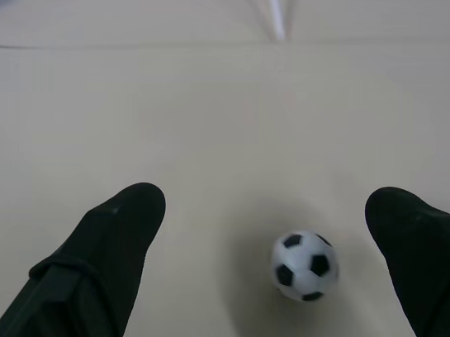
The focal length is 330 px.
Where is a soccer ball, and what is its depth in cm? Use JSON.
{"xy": [304, 265], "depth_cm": 11.3}
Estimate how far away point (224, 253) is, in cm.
13.9
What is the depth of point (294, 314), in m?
0.120
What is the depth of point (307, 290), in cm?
11.1
